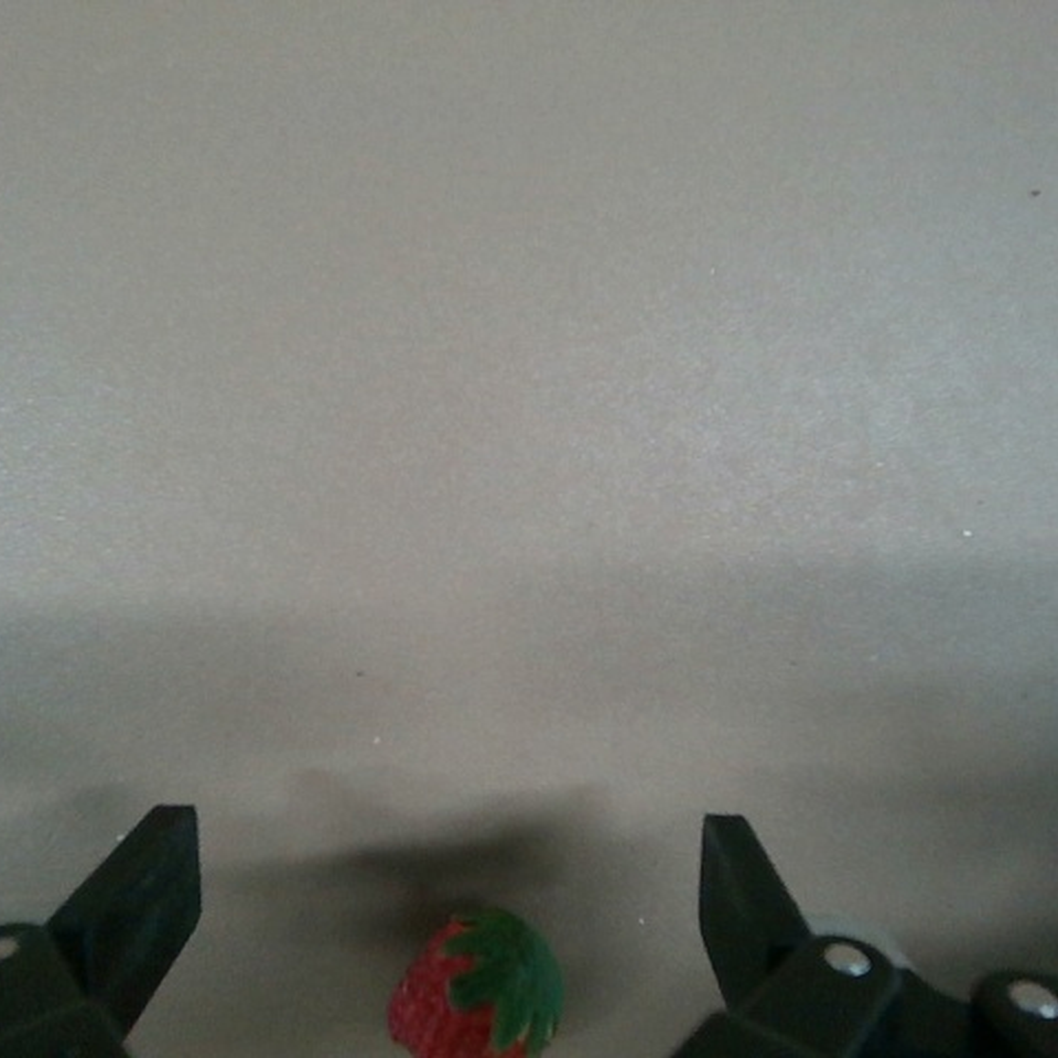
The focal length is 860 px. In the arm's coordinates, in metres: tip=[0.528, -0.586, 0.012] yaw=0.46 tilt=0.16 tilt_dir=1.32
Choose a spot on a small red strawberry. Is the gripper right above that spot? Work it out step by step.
Small red strawberry: pixel (481, 992)
Where the gripper would land: (448, 834)
Error right in the image ≈ 0.005 m
Error up in the image ≈ -0.023 m
Image right, in the arm's axes = (cos(yaw), sin(yaw)) = (cos(0.46), sin(0.46)) = (0.896, 0.444)
Image up, in the arm's axes = (-sin(yaw), cos(yaw)) = (-0.444, 0.896)
Move = error right × image right + error up × image up = 0.005 × (0.896, 0.444) + (-0.023) × (-0.444, 0.896) = (0.015, -0.018) m
New position = tip + move = (0.528, -0.586) + (0.015, -0.018) = (0.543, -0.604) m
Distance to move = √(0.015² + (-0.018)²) = 0.023 m
Lined up (within 0.02 m)? 0.023 ≥ 0.02, so no
